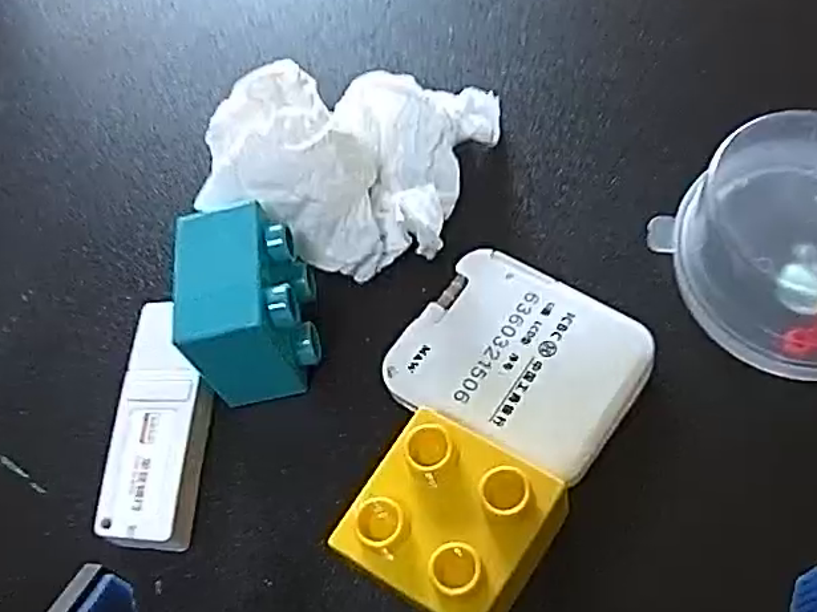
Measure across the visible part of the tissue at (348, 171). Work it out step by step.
True size: about 5.7 cm
Edge pixels: (208, 144), (458, 192)
Size in pixels = sqrt((458 - 208)^2 + (192 - 144)^2) = 255 px
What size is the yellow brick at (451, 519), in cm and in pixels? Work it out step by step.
True size: about 3.3 cm
Edge pixels: (375, 471), (531, 569)
Size in pixels = sqrt((531 - 375)^2 + (569 - 471)^2) = 184 px
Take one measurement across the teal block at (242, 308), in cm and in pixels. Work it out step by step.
True size: about 4.2 cm
Edge pixels: (232, 207), (253, 403)
Size in pixels = sqrt((253 - 232)^2 + (403 - 207)^2) = 197 px
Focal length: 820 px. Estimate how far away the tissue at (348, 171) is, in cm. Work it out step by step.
Depth = focal length * true size / size in pixels = 820 * 5.7 / 255 = 18.3 cm
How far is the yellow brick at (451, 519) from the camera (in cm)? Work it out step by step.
Depth = focal length * true size / size in pixels = 820 * 3.3 / 184 = 14.7 cm
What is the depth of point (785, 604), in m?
0.14
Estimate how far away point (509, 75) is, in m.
0.21
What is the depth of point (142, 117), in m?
0.23
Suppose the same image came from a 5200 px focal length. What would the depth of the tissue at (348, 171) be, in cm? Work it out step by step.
Depth = focal length * true size / size in pixels = 5200 * 5.7 / 255 = 116.2 cm
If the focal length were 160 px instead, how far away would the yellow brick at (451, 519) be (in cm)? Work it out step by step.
Depth = focal length * true size / size in pixels = 160 * 3.3 / 184 = 2.9 cm
